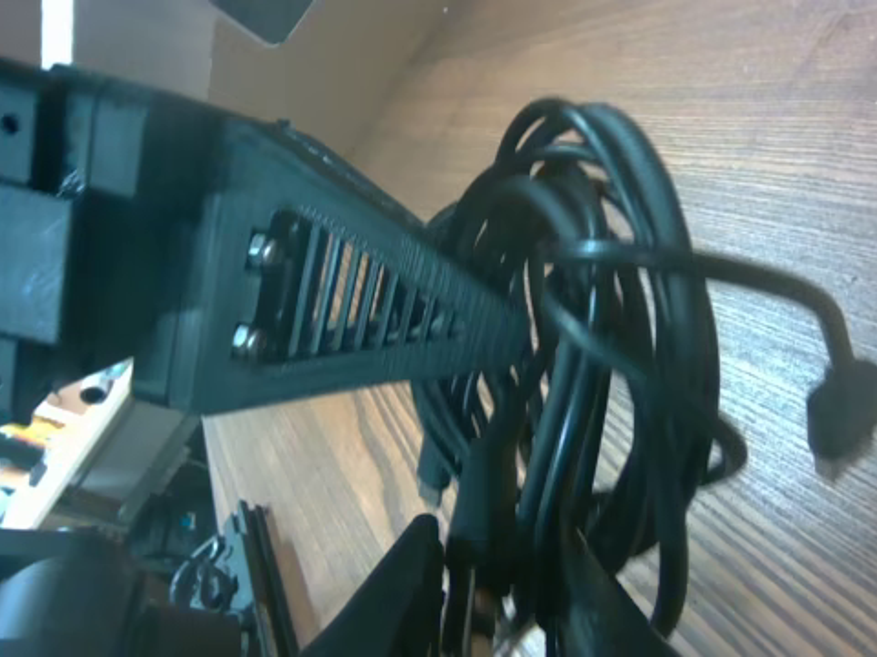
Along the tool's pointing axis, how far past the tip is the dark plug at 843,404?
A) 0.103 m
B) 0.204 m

A) 0.103 m

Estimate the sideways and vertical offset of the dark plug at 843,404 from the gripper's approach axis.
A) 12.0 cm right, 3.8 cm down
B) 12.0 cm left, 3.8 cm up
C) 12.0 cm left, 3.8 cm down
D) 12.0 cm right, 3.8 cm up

A) 12.0 cm right, 3.8 cm down

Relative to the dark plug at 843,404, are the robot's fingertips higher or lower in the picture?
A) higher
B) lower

B) lower

